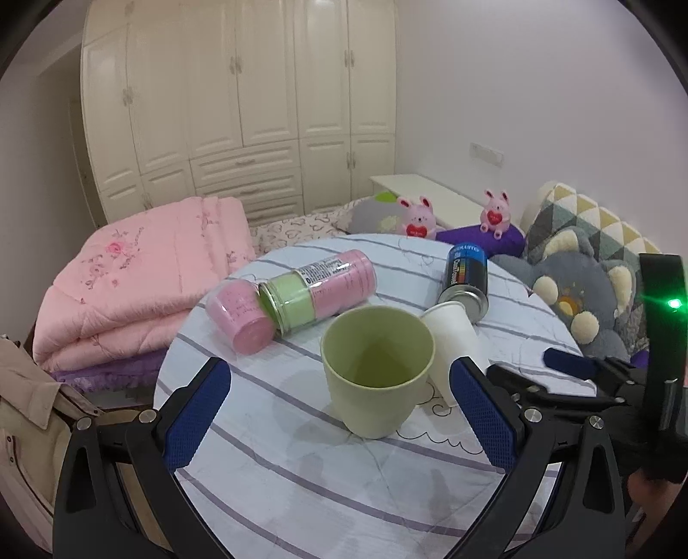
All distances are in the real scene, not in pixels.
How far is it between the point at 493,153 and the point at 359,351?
1.390 m

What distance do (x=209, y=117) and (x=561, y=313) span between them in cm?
207.8

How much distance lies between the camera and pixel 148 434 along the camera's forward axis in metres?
0.054

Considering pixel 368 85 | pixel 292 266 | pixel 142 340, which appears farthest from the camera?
pixel 368 85

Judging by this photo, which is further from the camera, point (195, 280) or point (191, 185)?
point (191, 185)

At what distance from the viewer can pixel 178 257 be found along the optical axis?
31.50 inches

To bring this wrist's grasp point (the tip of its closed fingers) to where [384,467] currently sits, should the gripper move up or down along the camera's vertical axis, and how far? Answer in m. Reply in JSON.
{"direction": "down", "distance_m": 0.122}

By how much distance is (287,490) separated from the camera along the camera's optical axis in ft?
0.548

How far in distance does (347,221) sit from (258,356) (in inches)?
47.21

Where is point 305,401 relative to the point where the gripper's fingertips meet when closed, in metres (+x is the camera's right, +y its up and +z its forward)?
(-0.032, -0.081, 0.110)

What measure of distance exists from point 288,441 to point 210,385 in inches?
6.12

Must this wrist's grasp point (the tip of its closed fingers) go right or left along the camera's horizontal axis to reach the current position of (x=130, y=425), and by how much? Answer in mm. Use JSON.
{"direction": "left", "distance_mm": 65}

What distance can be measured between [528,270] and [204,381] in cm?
91.0

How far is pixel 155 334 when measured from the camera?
64.8 centimetres

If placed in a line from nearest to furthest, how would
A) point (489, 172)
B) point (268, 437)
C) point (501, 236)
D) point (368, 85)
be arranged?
point (268, 437) → point (501, 236) → point (489, 172) → point (368, 85)

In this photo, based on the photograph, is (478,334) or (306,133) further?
(306,133)

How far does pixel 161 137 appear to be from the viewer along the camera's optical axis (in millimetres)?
1285

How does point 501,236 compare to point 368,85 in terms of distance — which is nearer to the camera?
point 501,236

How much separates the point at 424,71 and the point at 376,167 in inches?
35.91

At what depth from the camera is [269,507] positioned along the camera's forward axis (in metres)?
0.153

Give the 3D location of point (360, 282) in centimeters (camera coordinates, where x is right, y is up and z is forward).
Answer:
(2.6, 0.1, 31.8)

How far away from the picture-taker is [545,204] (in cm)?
74.3

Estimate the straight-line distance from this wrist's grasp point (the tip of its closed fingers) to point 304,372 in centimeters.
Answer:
15.5

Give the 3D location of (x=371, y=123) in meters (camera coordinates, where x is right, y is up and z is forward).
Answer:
(0.254, 1.242, 1.779)

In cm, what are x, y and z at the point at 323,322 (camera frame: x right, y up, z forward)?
(-1.9, -4.8, 32.6)

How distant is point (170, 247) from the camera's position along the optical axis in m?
0.847

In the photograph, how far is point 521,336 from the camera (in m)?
0.286
